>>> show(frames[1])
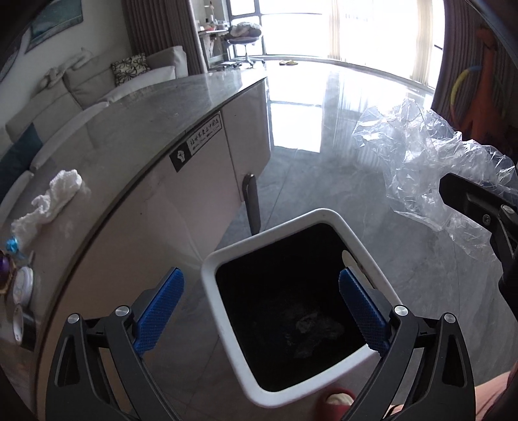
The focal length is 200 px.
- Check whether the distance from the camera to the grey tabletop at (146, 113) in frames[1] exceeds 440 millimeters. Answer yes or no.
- no
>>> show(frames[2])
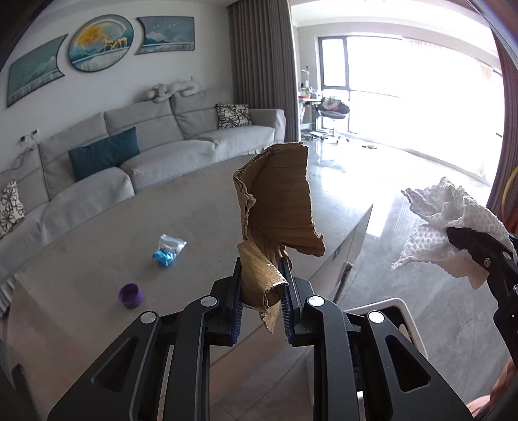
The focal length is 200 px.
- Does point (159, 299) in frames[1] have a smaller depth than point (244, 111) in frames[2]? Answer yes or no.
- yes
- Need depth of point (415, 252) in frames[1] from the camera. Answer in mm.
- 485 millimeters
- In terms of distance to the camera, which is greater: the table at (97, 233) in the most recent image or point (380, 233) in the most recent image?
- point (380, 233) in the most recent image
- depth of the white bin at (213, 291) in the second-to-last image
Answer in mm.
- 218 millimeters
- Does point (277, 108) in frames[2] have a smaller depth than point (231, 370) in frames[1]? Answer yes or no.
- no
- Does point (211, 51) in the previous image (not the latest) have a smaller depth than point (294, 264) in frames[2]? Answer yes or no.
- no
